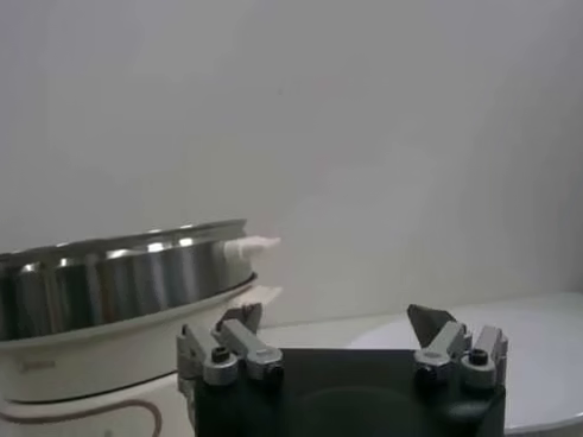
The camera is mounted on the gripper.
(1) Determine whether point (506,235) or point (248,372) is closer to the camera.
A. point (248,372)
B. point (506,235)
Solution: A
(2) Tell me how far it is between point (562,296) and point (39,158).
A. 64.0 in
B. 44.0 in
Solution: B
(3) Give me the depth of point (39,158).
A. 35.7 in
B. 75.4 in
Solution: A
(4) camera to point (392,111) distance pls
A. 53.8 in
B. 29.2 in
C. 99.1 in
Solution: B
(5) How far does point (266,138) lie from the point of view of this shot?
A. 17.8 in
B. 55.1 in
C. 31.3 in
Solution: C
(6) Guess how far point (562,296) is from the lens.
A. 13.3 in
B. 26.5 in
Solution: B
